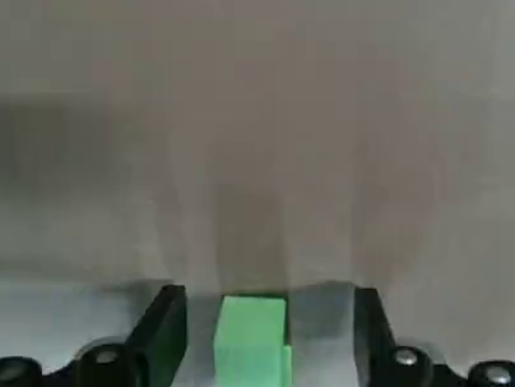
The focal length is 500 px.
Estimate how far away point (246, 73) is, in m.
0.129
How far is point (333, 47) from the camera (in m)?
0.126
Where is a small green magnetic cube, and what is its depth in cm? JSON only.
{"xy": [249, 342], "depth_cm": 13.9}
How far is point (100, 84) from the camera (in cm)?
13.0
